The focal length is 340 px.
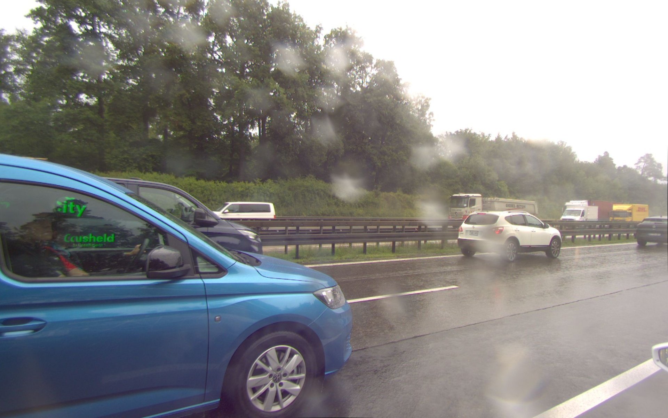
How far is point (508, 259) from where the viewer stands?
1075cm

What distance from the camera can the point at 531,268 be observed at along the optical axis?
11.7 meters

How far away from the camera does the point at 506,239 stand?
1075cm

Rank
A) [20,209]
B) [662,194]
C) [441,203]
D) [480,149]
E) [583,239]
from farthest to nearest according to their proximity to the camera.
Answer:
1. [480,149]
2. [441,203]
3. [583,239]
4. [662,194]
5. [20,209]

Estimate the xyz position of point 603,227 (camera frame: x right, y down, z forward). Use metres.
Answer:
(16.62, 0.99, 21.35)

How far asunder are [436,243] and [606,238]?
543 inches

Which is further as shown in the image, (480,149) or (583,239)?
(480,149)

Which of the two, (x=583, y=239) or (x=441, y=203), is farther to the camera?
(x=441, y=203)

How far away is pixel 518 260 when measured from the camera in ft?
36.0

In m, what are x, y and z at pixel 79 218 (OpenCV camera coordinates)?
(-1.44, 0.04, 1.92)

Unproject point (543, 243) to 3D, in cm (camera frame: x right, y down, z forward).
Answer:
(732, 109, 1211)

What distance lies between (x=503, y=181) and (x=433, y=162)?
1729 centimetres

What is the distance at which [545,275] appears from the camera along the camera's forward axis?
11.7m

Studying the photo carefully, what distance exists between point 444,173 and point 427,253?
64633 mm

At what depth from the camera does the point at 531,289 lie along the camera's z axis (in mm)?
11611

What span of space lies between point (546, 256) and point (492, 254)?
9.24 ft

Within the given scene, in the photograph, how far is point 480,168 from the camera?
7224cm

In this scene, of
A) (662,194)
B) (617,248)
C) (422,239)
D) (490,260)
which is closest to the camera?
(490,260)

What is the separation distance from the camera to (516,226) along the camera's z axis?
11.3 meters

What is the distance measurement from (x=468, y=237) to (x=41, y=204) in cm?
1114

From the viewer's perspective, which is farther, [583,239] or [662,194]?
[583,239]

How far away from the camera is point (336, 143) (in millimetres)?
46501

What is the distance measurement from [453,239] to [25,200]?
435 inches
